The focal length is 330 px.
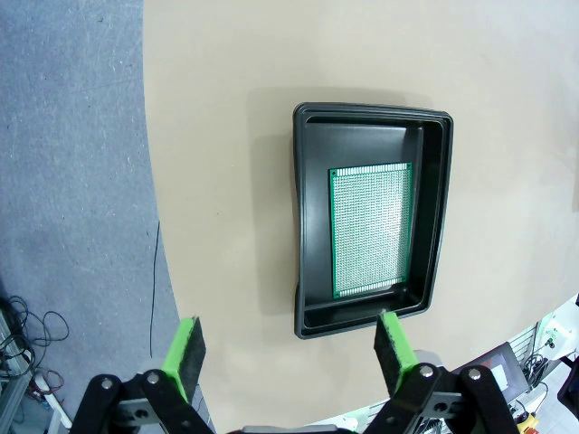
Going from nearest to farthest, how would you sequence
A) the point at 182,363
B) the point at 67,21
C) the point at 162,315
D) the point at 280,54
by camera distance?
1. the point at 182,363
2. the point at 280,54
3. the point at 67,21
4. the point at 162,315

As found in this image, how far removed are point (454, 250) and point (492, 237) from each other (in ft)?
0.220

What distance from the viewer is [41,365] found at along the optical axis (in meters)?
1.113

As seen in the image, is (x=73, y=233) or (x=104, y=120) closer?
(x=104, y=120)

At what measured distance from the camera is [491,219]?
33.3 cm

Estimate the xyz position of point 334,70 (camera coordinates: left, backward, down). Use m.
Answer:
(-0.035, -0.238, -0.120)

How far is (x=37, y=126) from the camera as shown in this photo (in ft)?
2.904

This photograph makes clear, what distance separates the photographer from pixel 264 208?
0.255m

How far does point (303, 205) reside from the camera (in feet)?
0.749

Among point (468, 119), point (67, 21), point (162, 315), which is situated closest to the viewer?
point (468, 119)

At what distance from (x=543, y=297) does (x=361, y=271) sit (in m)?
0.405

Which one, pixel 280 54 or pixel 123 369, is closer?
pixel 280 54

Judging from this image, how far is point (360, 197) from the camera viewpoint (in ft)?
0.897

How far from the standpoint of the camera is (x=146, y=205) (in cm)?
106.8

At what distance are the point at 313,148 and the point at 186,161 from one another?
0.097 meters

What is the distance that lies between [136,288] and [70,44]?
954 mm

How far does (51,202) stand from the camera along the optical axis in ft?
3.189

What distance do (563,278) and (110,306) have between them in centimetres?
142.4

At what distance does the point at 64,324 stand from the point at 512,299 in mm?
1506

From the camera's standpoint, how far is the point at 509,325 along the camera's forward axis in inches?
16.43

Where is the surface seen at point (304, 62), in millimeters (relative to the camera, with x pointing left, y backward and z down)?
(-11, -230, -122)

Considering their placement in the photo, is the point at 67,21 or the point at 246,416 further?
the point at 67,21

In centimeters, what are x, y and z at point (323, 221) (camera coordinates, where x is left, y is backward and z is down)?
(-2.8, -27.0, 0.1)
